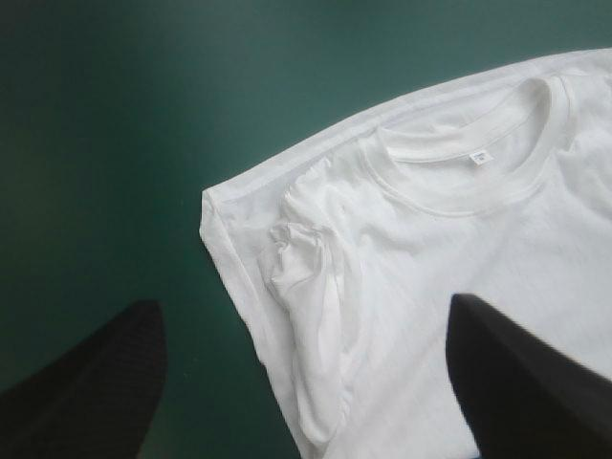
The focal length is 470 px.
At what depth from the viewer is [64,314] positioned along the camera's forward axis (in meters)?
0.385

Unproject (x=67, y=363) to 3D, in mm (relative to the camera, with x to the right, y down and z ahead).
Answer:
(-42, 29, 86)

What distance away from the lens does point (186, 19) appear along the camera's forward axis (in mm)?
460

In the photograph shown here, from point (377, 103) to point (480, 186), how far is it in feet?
0.390

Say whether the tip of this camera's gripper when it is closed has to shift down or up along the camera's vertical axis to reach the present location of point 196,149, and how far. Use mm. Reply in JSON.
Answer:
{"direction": "up", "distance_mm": 82}

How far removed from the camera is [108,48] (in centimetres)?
45.0

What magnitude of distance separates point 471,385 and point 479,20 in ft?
1.449

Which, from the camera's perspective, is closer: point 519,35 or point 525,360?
point 525,360

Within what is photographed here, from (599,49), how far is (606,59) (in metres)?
0.013

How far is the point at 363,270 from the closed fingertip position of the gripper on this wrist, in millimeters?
273

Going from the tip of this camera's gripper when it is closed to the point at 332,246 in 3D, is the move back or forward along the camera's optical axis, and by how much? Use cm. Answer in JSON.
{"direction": "forward", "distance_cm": 25.5}

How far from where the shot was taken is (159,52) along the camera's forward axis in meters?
0.450

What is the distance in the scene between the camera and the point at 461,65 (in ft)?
1.479

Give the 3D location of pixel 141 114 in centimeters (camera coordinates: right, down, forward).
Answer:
(-14.7, -8.4, 43.3)

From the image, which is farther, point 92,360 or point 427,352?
point 427,352

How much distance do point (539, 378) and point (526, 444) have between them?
0.013 meters

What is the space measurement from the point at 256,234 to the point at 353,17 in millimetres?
235

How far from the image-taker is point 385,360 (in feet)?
1.203

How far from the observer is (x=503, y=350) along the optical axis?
90mm

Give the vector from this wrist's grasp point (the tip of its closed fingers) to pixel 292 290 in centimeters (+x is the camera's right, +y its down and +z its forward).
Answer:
(-0.9, 3.4, 24.9)

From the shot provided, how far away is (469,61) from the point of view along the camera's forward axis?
1.483 ft

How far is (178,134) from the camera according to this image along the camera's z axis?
1.404 feet

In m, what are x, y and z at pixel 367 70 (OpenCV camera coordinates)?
(0.062, -0.129, 0.448)

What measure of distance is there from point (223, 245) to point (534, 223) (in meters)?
0.266
